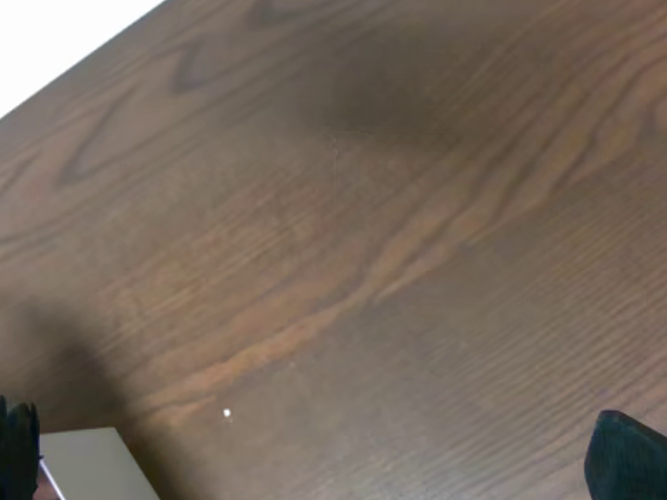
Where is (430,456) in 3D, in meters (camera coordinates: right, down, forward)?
(0.064, 0.136, 0.373)

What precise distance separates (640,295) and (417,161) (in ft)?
0.572

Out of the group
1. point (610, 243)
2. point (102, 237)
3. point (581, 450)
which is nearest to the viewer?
point (581, 450)

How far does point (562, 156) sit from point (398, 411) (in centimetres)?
21.1

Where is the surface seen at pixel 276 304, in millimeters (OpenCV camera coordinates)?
(-43, 41, 424)

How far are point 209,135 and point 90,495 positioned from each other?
289 mm

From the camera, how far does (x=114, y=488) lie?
0.369 meters

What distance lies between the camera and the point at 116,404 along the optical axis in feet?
1.432

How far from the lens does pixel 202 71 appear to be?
49.3cm

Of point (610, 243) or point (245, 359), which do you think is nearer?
point (610, 243)

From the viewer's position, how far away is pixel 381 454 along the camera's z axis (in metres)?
0.380

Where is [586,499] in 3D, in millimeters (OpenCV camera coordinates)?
(154, 152, 346)

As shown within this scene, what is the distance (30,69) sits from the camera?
0.525 metres

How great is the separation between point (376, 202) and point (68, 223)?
0.278m

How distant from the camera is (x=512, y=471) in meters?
0.359

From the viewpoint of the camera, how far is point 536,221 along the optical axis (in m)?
0.392

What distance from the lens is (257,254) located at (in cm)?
43.8

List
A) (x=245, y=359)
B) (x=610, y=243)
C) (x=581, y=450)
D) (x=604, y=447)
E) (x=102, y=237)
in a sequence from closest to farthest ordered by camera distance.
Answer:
(x=604, y=447) < (x=581, y=450) < (x=610, y=243) < (x=245, y=359) < (x=102, y=237)

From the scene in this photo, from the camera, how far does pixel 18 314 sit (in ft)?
1.574

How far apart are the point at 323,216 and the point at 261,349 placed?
111mm

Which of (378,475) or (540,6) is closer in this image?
(378,475)

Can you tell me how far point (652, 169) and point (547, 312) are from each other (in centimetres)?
12.0

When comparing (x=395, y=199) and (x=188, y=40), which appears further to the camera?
(x=188, y=40)
